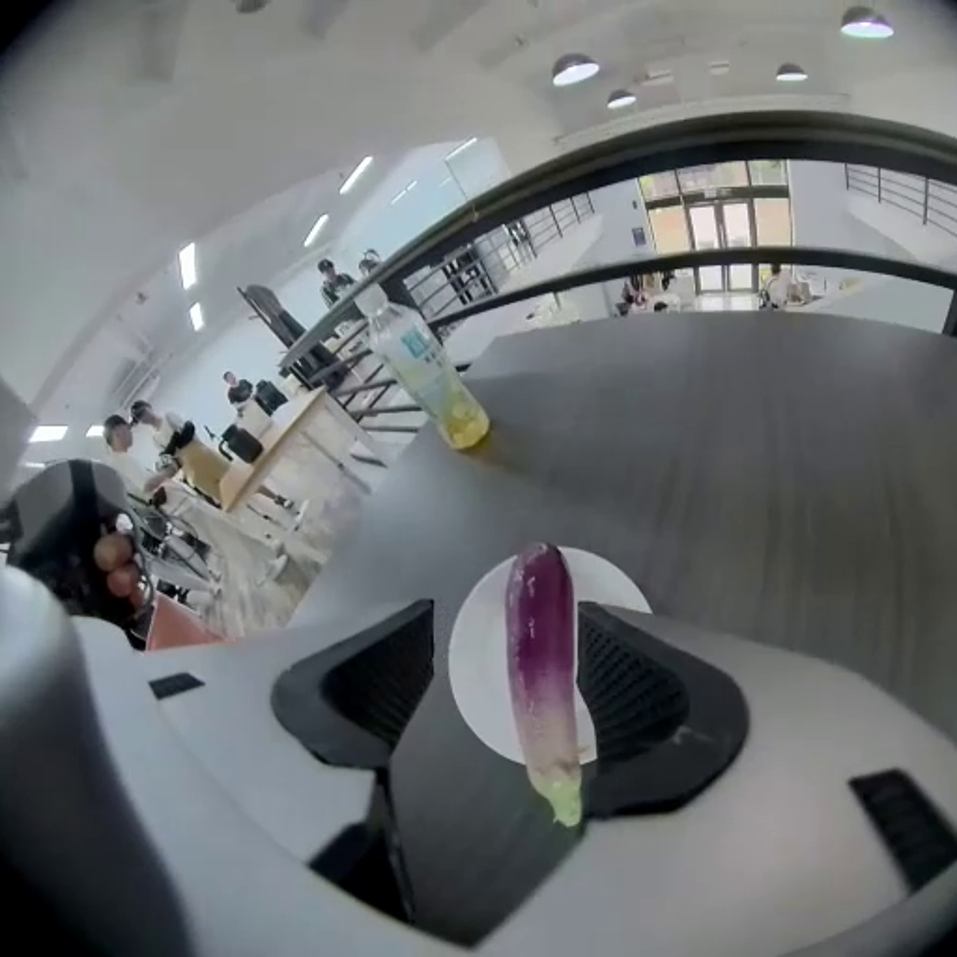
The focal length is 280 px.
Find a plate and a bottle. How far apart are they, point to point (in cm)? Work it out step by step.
Plate: at (479, 655), depth ~ 18.4 cm
Bottle: at (427, 380), depth ~ 29.1 cm
Gap in the image plane ~ 24.0 cm
Depth gap = 29.1 - 18.4 = 10.7 cm
Total distance = sqrt(gap in the image plane**2 + depth gap**2) = sqrt(24.0**2 + 10.7**2) = 26.3 cm
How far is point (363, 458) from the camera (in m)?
2.41
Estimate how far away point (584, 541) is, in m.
0.22
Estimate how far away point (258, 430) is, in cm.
151.0
